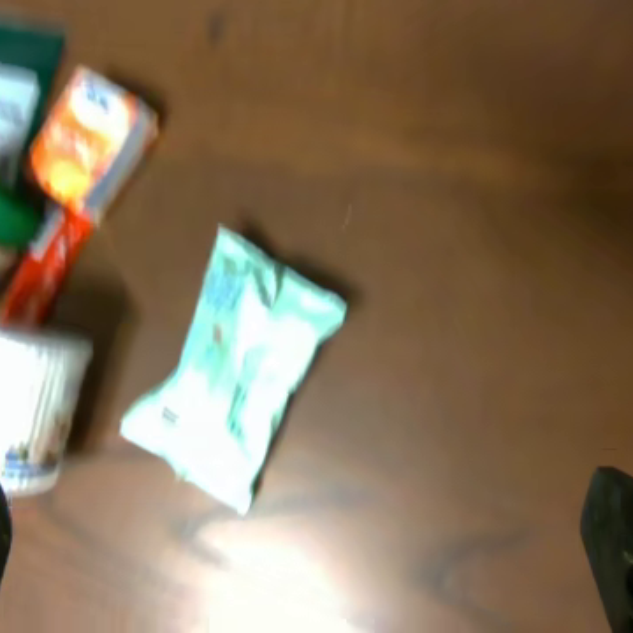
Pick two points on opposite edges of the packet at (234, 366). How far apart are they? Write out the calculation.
True size ≈ 13.4 cm
Edges: (179, 475), (285, 267)
Size in the image = √((285 − 179)² + (475 − 267)²) = 233 px
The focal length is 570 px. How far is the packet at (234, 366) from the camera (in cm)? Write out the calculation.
Distance = focal length × true size ÷ size in the image = 570 × 13.4 ÷ 233 = 32.8 cm
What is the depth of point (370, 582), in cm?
30.6
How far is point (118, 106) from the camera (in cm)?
33.7
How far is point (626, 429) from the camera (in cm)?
28.4
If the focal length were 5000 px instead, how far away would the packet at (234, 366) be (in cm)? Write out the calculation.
Distance = focal length × true size ÷ size in the image = 5000 × 13.4 ÷ 233 = 287.6 cm
